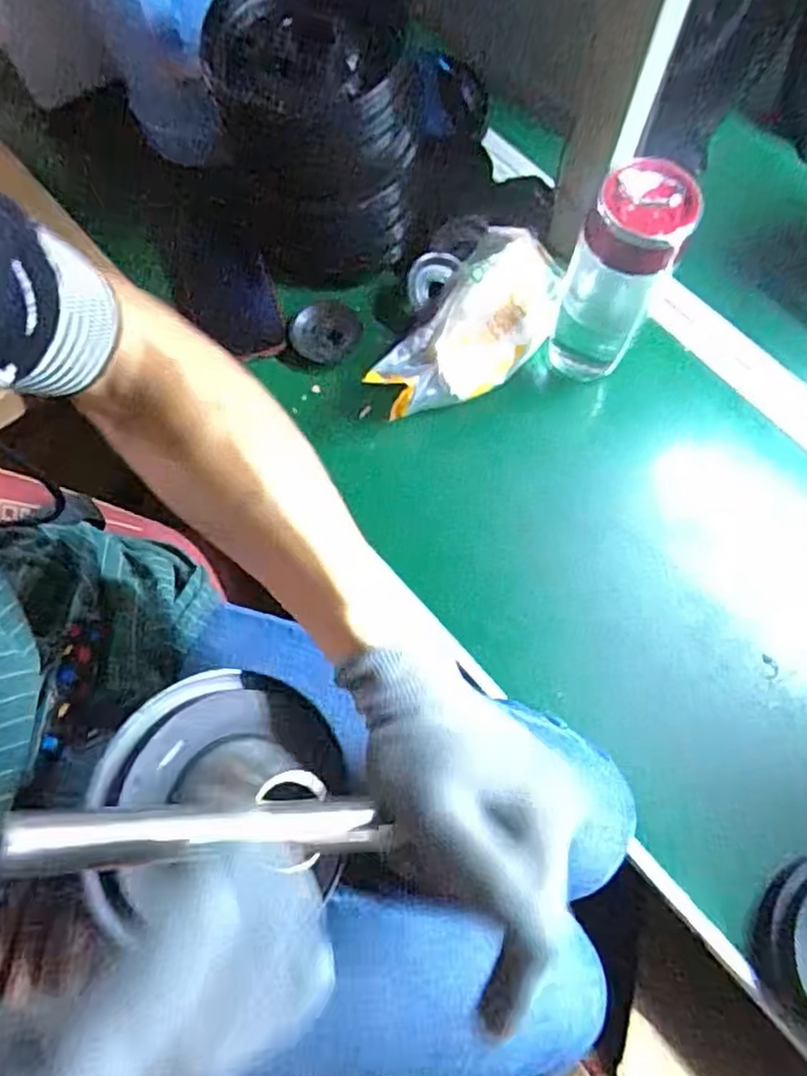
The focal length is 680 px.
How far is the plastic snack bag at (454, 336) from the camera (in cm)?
57.0
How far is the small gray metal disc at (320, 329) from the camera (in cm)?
59.1
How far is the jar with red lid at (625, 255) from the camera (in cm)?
50.6
